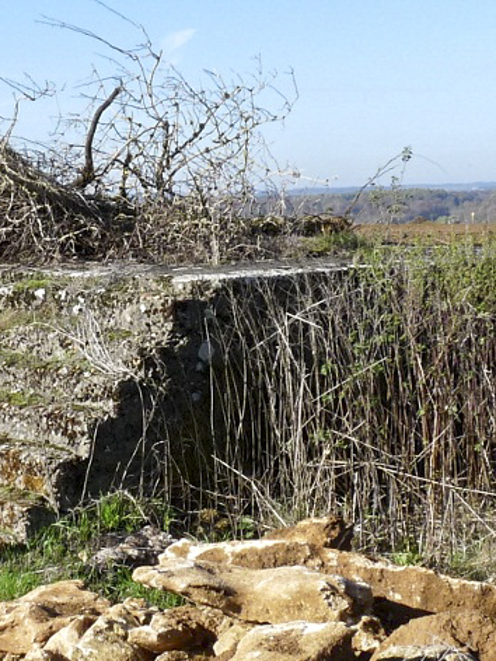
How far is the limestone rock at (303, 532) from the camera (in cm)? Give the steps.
Endpoints: (264, 534), (350, 545)
Physical size ≈ 36.6 cm
Size in the image = √((350 - 264)² + (545 - 534)²) = 87 px
Focal length ≈ 1140 px
Distance = focal length × physical size / size in the image = 1140 × 36.6 / 87 = 479.6 cm
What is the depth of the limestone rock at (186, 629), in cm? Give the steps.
Endpoints: (128, 633), (230, 624)
Physical size ≈ 37.4 cm
Size in the image = √((230 - 128)² + (633 - 624)²) = 102 px
Distance = focal length × physical size / size in the image = 1140 × 37.4 / 102 = 418.0 cm
